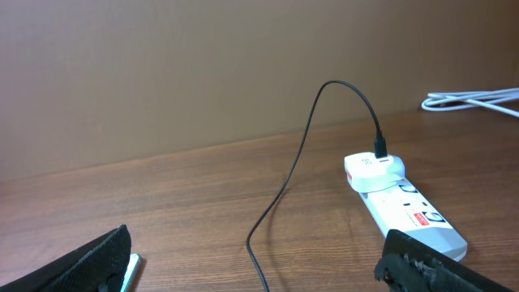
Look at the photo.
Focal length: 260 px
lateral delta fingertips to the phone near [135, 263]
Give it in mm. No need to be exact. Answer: 162mm left
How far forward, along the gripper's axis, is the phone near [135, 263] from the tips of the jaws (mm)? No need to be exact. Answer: Approx. 177mm
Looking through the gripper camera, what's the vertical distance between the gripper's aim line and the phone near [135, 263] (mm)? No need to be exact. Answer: 215mm down
